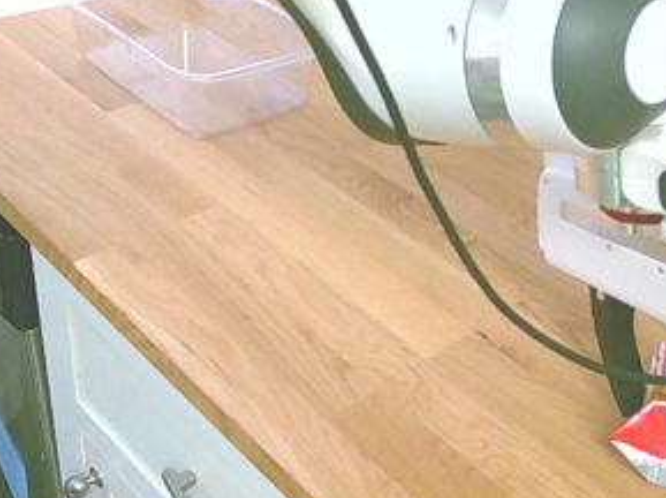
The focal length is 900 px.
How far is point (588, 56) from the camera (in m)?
0.366
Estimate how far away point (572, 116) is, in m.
0.379
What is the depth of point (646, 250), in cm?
51.0
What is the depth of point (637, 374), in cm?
59.7
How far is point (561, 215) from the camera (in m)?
0.579
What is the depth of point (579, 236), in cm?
56.6
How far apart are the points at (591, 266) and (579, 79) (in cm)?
21.8
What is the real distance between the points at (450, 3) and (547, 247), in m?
0.244
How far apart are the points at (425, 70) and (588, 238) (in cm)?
19.6
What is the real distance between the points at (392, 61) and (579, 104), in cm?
9.8
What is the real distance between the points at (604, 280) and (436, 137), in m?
0.171
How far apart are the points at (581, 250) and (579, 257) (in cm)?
0.6
